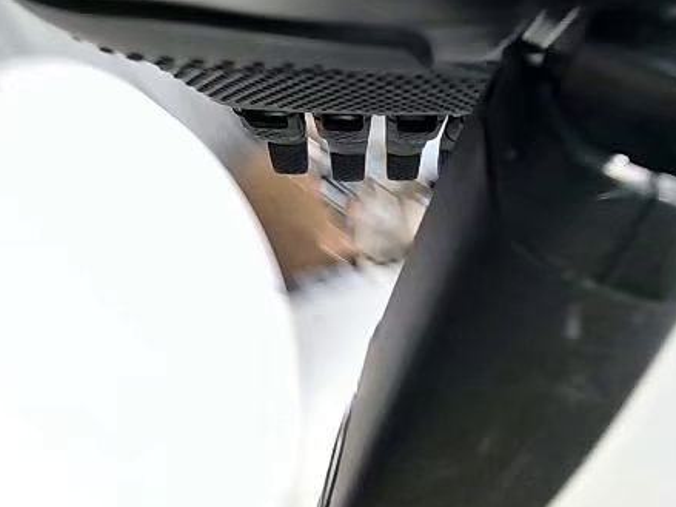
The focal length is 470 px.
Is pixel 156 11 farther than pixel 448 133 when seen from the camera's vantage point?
No

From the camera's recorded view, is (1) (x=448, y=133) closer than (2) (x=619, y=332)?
No

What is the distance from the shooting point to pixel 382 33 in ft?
0.181

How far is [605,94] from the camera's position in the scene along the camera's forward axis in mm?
46

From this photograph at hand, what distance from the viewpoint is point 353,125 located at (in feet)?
0.441

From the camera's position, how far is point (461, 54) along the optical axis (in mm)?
58

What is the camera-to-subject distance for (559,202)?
0.146ft

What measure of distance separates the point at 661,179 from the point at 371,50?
37 mm

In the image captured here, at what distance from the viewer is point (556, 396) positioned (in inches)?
2.11

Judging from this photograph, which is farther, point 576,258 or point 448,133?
point 448,133

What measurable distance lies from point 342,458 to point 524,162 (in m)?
0.063

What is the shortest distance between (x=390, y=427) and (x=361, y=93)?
56mm

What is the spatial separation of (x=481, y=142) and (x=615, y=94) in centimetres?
1.4

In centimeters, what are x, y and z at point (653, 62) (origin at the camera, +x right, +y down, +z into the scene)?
(3.4, -2.0, 4.6)

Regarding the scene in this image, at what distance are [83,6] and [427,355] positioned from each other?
0.058 metres

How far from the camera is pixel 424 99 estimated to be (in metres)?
0.084

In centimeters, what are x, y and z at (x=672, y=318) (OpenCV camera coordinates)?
(3.5, 0.7, 4.6)

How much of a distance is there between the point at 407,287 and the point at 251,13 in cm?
4.0

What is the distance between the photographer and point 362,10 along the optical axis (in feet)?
0.171

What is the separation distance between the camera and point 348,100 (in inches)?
3.50

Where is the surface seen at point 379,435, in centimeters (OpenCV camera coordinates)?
(0.7, 2.7, 7.0)
